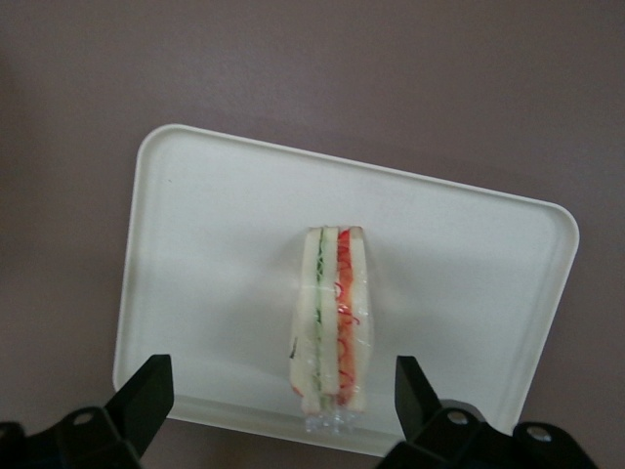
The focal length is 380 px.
Question: How much more must the gripper move forward for its fingers to be level with the tray located at x=205, y=253 in millimetres? Answer in JSON.
Answer: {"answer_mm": 177}

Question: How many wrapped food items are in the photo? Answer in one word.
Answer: One

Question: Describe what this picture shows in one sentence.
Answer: A clear-wrapped sandwich with red and green layers lies on a white rectangular tray on a brownish surface, with black gripper fingers at the bottom edge.

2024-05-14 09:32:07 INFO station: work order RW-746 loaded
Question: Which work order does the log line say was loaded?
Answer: The log says work order RW-746 was loaded.

Question: Should the hand be moved left or right to match up with the sandwich located at x=333, y=322? Answer in JSON.
Answer: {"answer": "right"}

Question: What left-right and up-down translation of the end effector aligns it with the tray located at x=205, y=253, leaving depth alone in millimetres? Answer in JSON. Positive means left and up.
Answer: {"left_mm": 84, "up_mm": 11}

